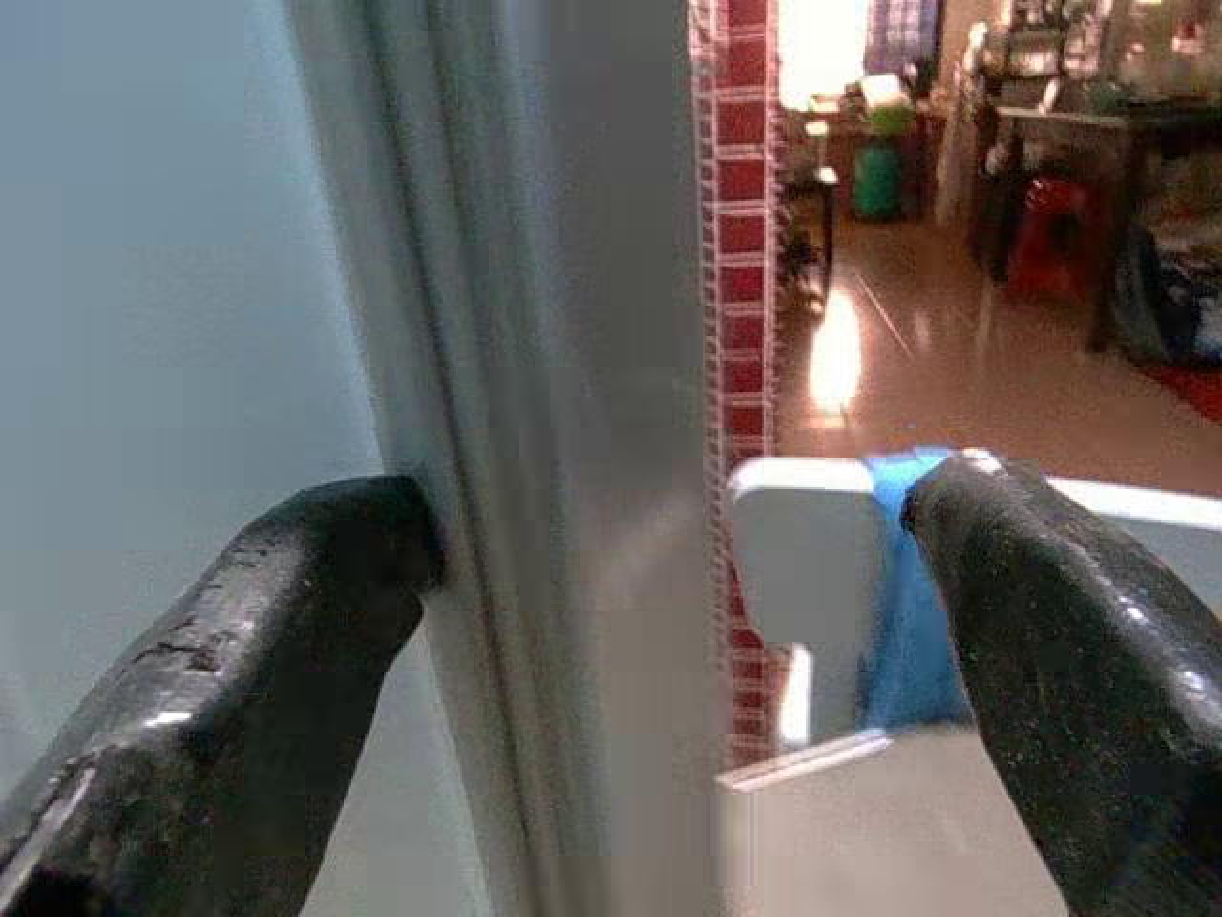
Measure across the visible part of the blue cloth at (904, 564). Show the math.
True size ≈ 20.6 cm
Endpoints: (896, 455), (916, 723)
Apparent size = √((916 - 896)² + (723 - 455)²) = 269 px
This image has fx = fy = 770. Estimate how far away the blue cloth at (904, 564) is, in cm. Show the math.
Distance from the camera = focal length × true size / apparent size = 770 × 20.6 / 269 = 59.0 cm
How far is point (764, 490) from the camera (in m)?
0.575
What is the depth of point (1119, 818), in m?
0.062
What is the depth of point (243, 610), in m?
0.064
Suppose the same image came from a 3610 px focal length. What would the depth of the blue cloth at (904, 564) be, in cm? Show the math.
Distance from the camera = focal length × true size / apparent size = 3610 × 20.6 / 269 = 276.5 cm
